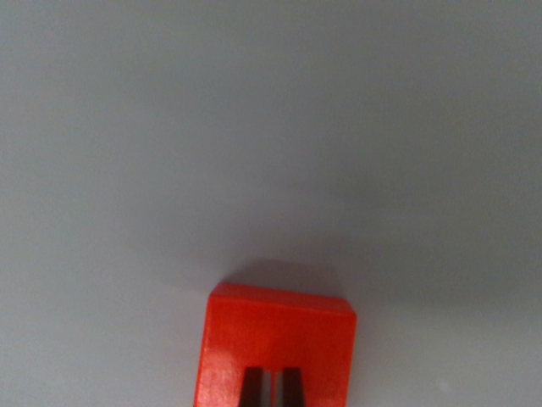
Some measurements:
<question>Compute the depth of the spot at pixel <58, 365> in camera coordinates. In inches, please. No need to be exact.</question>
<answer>7 inches.</answer>
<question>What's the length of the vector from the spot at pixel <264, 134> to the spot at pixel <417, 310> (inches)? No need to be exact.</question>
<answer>3 inches.</answer>
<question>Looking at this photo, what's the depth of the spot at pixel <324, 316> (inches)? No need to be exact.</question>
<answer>6 inches.</answer>
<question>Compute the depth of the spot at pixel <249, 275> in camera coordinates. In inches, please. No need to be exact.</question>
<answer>7 inches.</answer>
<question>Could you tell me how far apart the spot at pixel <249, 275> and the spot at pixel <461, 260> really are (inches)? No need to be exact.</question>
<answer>3 inches.</answer>
